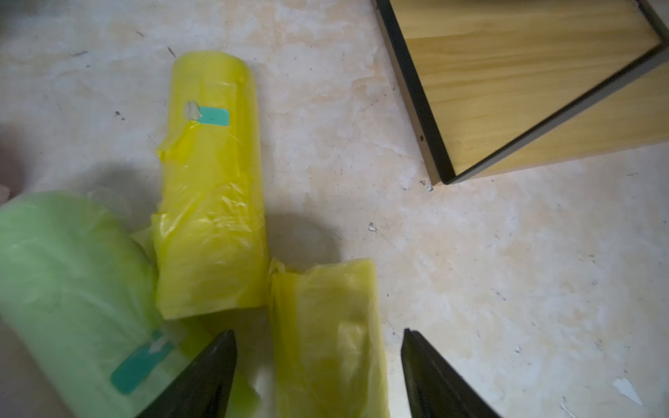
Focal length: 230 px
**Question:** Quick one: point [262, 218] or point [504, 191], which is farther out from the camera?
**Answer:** point [504, 191]

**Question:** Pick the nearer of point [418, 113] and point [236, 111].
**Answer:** point [236, 111]

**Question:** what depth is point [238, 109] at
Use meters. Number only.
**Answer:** 0.134

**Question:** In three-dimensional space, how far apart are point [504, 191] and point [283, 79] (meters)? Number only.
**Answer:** 0.194

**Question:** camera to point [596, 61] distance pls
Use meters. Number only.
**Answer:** 0.215

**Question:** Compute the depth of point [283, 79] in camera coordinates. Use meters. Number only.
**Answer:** 0.189

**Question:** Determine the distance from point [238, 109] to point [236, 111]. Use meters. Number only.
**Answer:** 0.002

